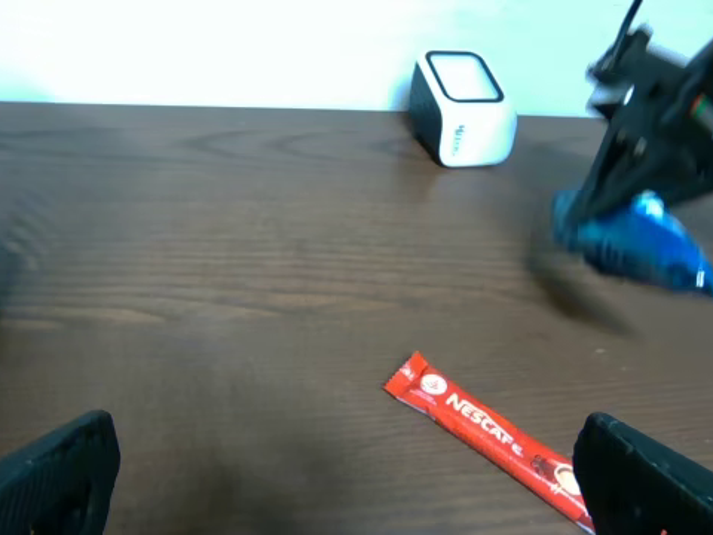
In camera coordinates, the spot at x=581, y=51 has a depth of 62.3 cm.
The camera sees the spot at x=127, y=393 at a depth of 26.5 cm.
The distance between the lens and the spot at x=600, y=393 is 30.8 cm.
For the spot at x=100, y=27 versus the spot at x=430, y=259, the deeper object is the spot at x=100, y=27.
